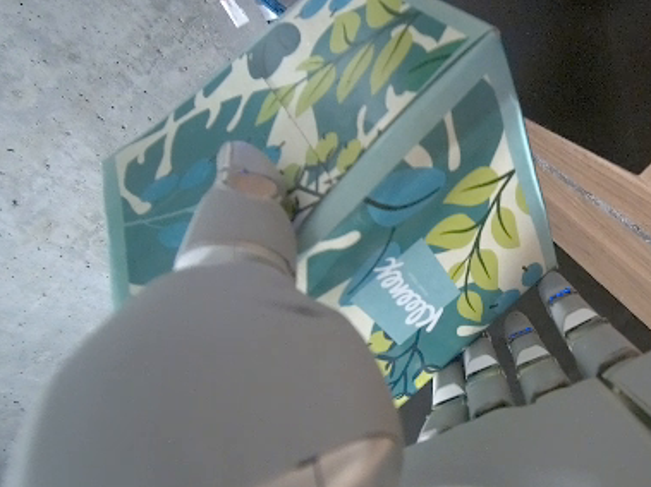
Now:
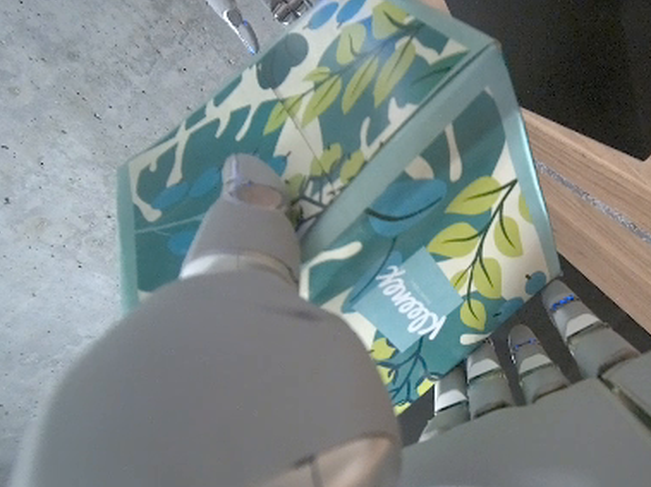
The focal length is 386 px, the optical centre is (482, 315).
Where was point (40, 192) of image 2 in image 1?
[47, 194]
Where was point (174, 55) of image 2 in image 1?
[174, 54]
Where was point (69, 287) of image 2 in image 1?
[78, 287]
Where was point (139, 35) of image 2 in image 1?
[139, 34]
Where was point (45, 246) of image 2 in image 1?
[54, 247]
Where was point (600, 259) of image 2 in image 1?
[604, 259]
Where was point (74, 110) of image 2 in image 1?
[78, 111]
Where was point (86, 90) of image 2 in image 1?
[89, 91]
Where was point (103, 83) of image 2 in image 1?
[105, 83]
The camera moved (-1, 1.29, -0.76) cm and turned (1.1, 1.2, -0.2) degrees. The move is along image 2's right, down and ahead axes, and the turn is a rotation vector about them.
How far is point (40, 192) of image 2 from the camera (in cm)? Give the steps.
In image 1: (47, 194)
Lens distortion: small, but non-square pixels can throw off triangulation
Depth ≈ 77.3 cm
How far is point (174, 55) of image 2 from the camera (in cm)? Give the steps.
In image 1: (174, 54)
Lens distortion: small, but non-square pixels can throw off triangulation
Depth ≈ 74.6 cm
